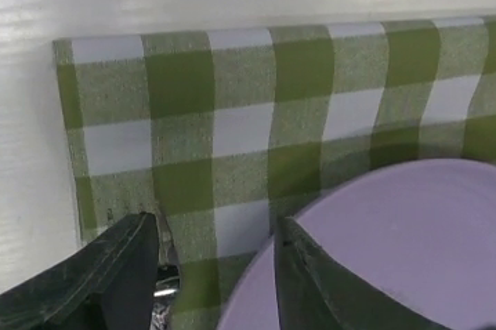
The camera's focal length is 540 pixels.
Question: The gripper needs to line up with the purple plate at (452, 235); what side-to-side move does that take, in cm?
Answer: 11.3 cm right.

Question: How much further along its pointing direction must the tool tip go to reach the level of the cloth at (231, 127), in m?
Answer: 0.068 m.

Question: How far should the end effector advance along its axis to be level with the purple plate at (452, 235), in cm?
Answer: 5.9 cm.

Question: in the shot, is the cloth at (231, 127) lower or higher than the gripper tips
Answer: Higher.

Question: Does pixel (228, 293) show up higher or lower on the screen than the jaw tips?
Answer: Lower.

